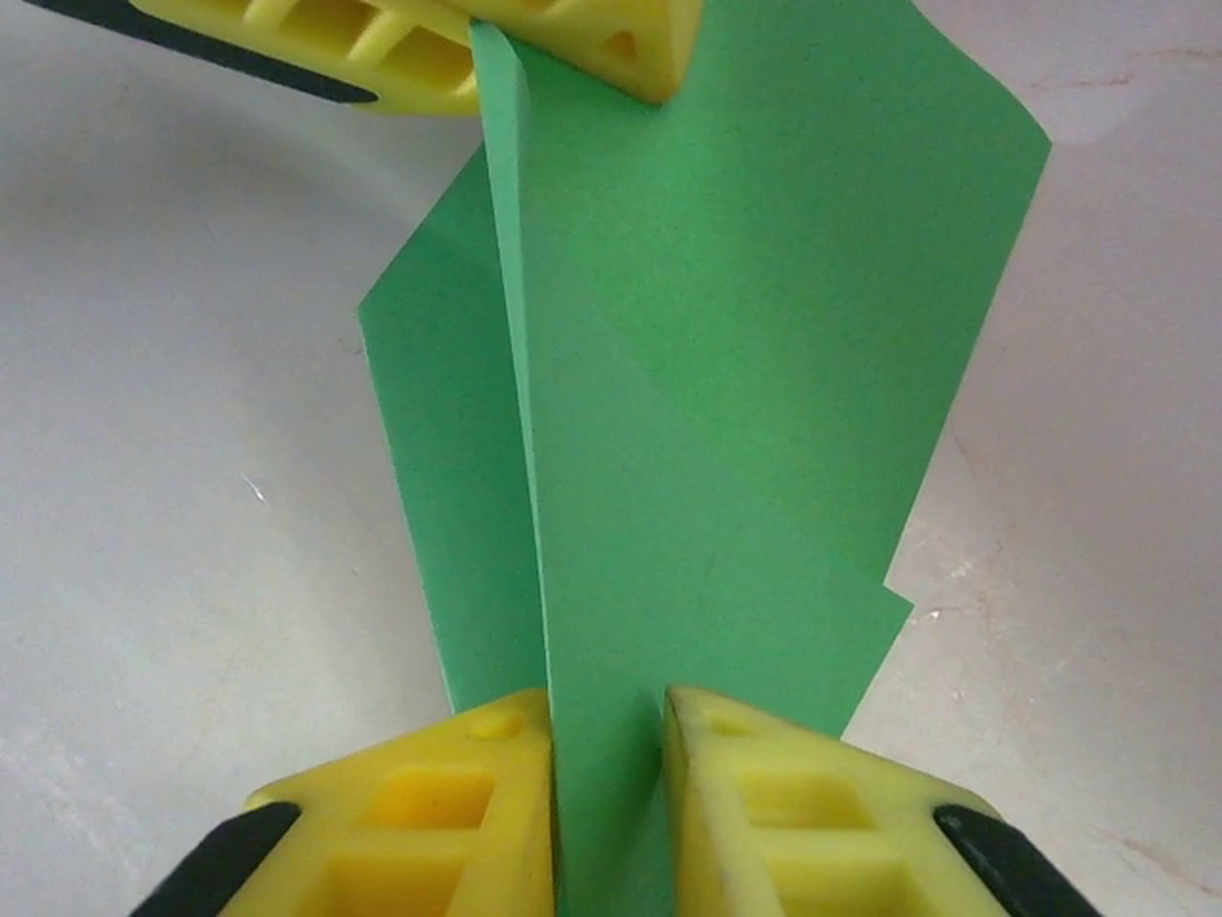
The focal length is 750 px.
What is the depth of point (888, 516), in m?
0.122
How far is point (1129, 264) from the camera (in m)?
0.143
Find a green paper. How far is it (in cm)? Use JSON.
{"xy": [434, 325], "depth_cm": 12.6}
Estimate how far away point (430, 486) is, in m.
0.118
